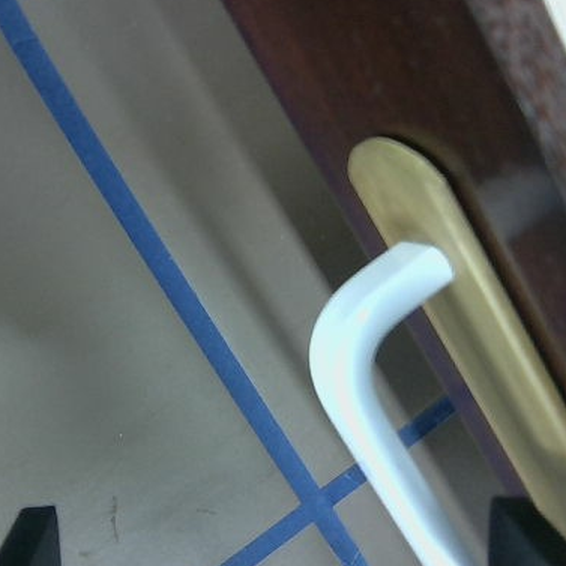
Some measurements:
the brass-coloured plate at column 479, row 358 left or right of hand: right
